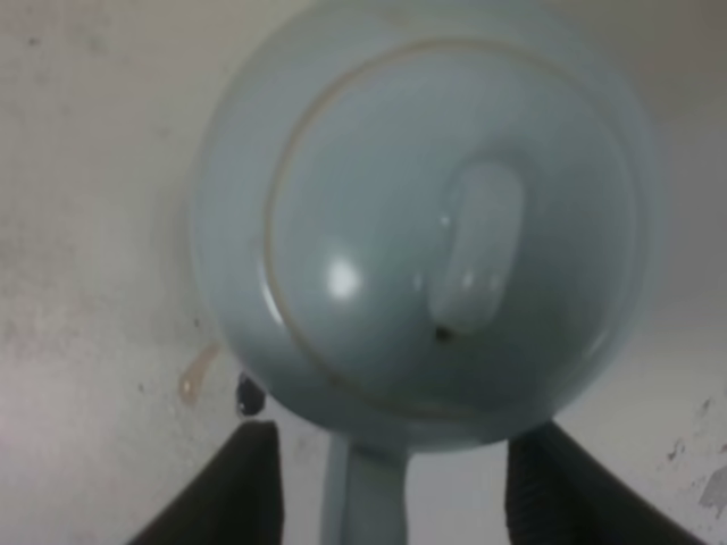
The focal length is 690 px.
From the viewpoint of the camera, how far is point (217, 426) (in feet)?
0.544

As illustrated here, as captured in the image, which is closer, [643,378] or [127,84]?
[127,84]

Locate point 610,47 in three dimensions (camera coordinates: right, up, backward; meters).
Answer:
(0.055, 0.052, -0.159)

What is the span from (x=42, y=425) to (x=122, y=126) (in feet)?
0.233

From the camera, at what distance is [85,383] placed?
160 millimetres

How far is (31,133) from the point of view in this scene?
5.87 inches

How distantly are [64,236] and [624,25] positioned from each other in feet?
0.440

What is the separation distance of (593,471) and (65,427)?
0.120 meters

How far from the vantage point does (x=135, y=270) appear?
0.157 metres

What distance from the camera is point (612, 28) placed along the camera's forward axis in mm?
158

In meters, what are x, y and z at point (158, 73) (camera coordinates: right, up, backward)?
(-0.045, 0.043, -0.150)

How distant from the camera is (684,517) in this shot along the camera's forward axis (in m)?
0.185

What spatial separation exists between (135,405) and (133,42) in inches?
3.20

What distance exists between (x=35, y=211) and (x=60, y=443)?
0.054m

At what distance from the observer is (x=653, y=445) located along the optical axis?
180mm

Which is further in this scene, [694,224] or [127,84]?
[694,224]

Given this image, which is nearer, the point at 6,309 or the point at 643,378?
the point at 6,309

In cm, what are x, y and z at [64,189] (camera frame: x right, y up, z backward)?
(-6.6, 1.9, -15.2)

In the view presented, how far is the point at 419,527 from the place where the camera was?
17.7 cm

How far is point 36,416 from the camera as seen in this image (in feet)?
0.527
